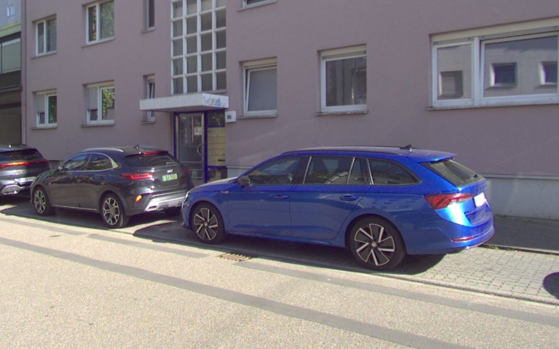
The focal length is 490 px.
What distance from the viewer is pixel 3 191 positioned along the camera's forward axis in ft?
38.4

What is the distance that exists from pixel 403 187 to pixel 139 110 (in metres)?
10.4

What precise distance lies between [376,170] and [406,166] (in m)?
0.40

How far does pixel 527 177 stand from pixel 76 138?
527 inches

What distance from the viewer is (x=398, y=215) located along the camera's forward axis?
242 inches

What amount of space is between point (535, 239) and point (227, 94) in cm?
760

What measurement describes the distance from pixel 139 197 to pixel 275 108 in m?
4.94

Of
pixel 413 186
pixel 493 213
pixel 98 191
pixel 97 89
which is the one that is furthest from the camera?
pixel 97 89

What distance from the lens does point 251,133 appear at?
12527mm

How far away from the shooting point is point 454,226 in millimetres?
5995

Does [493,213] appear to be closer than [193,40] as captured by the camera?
Yes

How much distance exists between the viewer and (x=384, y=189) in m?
6.29

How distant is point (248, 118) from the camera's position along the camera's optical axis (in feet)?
41.1

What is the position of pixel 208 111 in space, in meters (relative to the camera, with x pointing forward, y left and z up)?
(13.48, 1.94, 1.68)

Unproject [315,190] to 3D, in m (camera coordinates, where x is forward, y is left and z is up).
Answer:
(6.78, -0.45, -0.19)

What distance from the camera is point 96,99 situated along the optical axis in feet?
52.8

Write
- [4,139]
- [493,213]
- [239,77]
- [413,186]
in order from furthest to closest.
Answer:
[4,139], [239,77], [493,213], [413,186]

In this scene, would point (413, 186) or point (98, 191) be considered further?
point (98, 191)

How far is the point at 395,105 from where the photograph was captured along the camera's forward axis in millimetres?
10617

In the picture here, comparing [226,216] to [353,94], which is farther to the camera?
[353,94]

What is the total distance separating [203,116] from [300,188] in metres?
7.34

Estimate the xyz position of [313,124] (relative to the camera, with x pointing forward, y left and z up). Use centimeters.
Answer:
(1160, -76, 113)

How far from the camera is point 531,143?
9.43 metres
